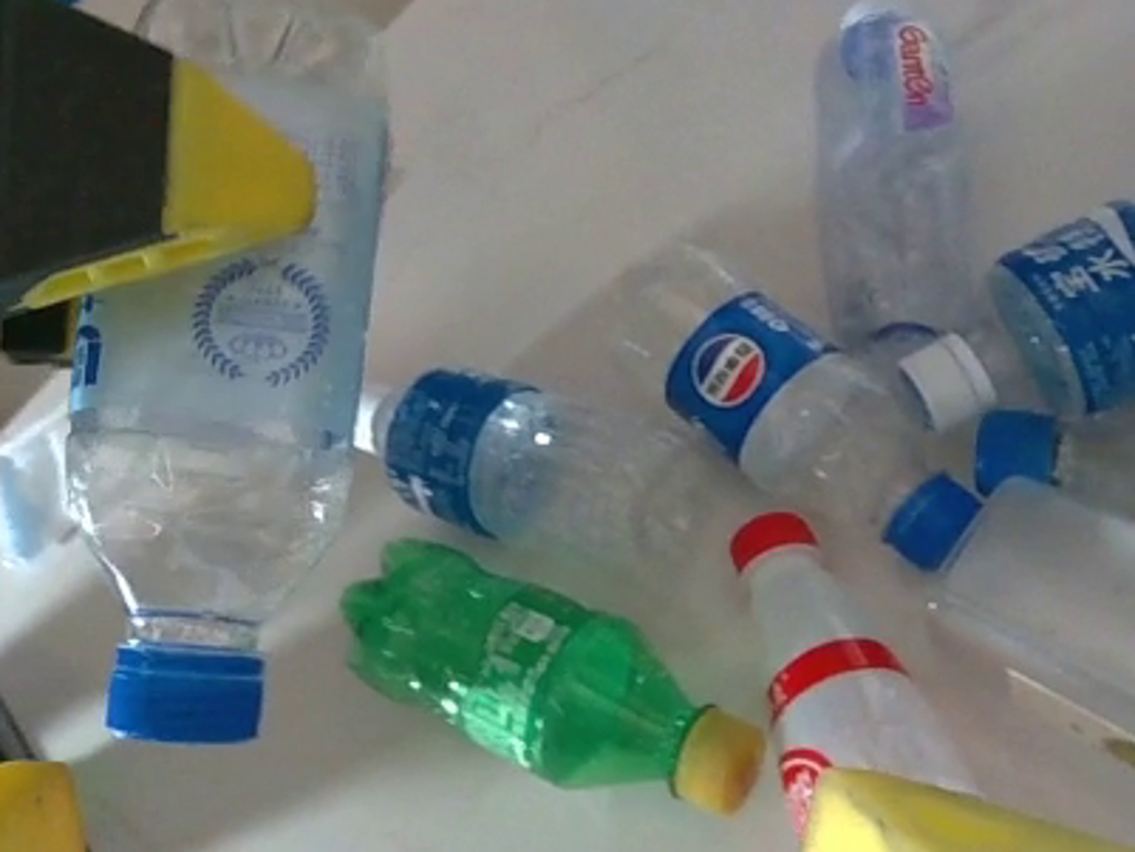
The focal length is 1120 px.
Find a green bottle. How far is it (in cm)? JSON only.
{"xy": [550, 683], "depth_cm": 36.5}
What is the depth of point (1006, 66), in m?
0.484
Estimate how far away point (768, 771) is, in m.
0.374
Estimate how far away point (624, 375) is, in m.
0.490
